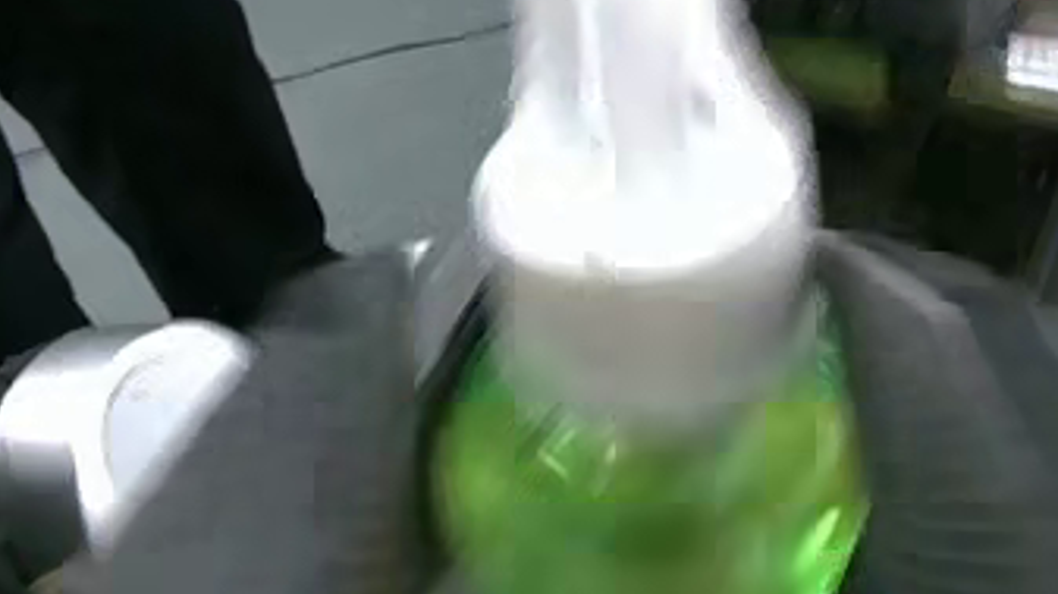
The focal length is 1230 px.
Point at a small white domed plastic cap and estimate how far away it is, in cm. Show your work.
Pixel: (645, 196)
Endpoints: (491, 154), (811, 154)
Apparent size = 811 - 491 = 320 px
Actual size ~ 2.4 cm
Depth = focal length * actual size / apparent size = 1230 * 2.4 / 320 = 9.2 cm
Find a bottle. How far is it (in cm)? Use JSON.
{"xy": [645, 466], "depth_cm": 9.5}
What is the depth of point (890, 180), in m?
0.138
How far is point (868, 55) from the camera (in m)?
0.125
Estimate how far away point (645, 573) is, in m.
0.097
